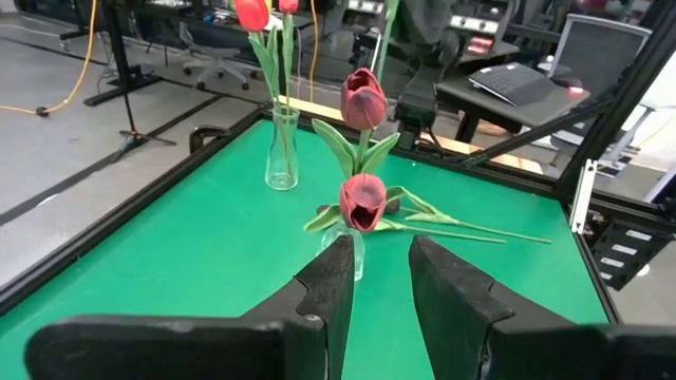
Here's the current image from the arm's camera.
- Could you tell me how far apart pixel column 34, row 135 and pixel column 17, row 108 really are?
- 0.45 meters
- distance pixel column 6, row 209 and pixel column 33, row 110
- 1.10 meters
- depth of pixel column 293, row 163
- 0.63 meters
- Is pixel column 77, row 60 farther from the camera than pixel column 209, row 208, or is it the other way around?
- Pixel column 77, row 60
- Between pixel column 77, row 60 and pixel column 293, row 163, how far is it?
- 3.60 meters
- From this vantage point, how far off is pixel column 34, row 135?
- 2.08 meters
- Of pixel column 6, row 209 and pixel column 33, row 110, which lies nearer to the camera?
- Pixel column 6, row 209
